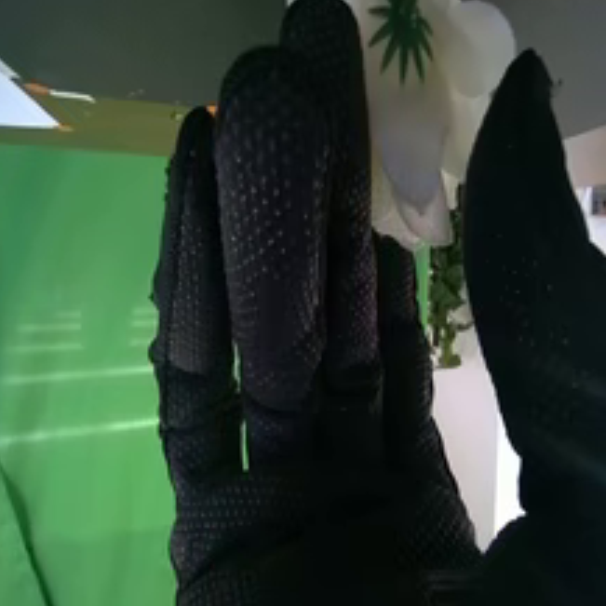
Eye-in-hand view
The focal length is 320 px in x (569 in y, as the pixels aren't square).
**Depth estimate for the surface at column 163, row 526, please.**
Roughly 120.0 cm from the viewpoint.

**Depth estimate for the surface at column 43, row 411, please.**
Roughly 106.5 cm from the viewpoint.

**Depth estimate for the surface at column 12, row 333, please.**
Roughly 101.4 cm from the viewpoint.

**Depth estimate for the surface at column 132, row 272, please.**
Roughly 109.9 cm from the viewpoint.

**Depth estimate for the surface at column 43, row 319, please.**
Roughly 103.6 cm from the viewpoint.

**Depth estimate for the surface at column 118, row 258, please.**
Roughly 108.1 cm from the viewpoint.

